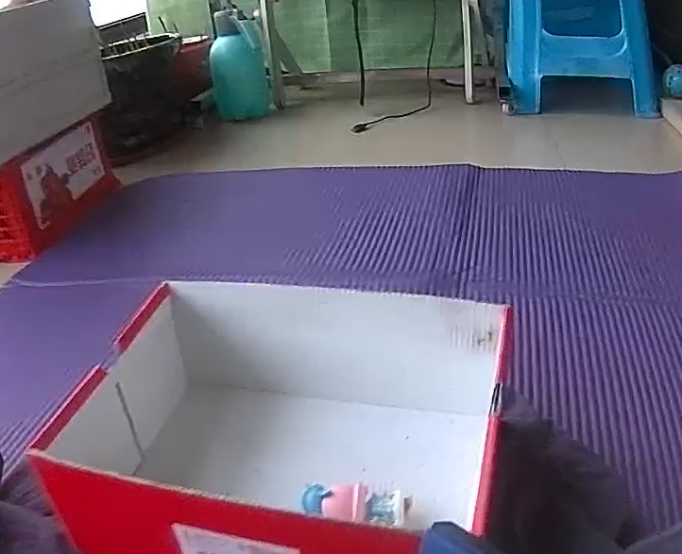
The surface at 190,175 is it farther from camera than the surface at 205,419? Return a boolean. True
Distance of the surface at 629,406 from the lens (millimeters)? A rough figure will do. It's about 580 millimetres away.
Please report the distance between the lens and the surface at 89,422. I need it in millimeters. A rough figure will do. 462 millimetres from the camera.
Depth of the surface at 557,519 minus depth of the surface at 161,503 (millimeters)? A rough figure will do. 70 millimetres more distance.
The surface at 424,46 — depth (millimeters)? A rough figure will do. I'd estimate 1767 millimetres.
